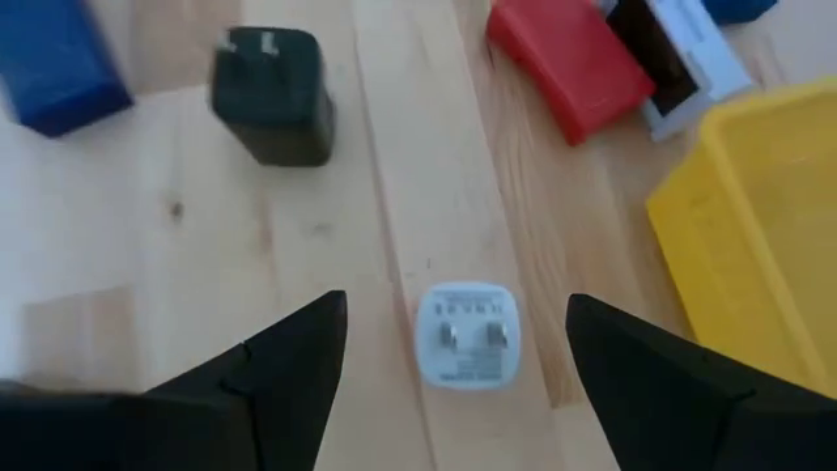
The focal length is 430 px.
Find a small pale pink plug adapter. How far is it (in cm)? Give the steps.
Pixel: (467, 335)
Opposite edges: (467, 283), (467, 389)
Size in pixels = 389 - 283 = 106 px
True size ~ 2.9 cm
Distance = focal length * true size / size in pixels = 430 * 2.9 / 106 = 11.8 cm
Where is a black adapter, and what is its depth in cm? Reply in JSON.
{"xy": [272, 96], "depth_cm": 12.6}
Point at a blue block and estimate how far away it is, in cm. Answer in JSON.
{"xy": [54, 66], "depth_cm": 14.9}
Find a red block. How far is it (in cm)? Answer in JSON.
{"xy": [568, 66], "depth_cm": 15.7}
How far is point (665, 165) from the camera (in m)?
0.168
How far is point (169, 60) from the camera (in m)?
0.169
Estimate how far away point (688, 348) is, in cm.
7.5
